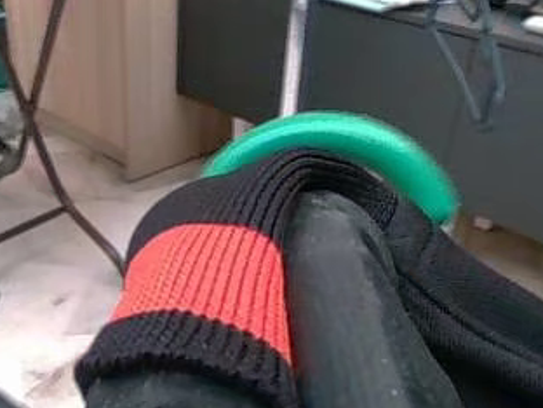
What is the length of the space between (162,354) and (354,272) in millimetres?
22

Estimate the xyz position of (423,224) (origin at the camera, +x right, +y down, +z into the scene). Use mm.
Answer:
(22, 3, 105)

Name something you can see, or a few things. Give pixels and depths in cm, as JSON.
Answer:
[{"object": "green hook", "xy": [361, 152], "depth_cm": 10.8}]

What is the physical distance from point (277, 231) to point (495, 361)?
1.78 inches

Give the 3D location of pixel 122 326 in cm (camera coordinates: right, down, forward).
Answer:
(-1.3, 1.1, 6.0)

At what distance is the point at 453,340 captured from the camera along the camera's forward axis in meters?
0.101

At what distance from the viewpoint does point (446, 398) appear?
64 millimetres

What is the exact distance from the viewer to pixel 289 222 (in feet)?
0.251

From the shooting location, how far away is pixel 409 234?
103 mm

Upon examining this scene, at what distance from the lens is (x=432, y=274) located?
103 millimetres

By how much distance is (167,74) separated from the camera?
5.063 ft

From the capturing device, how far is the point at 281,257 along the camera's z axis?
0.235 feet

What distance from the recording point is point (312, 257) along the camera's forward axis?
0.234 ft
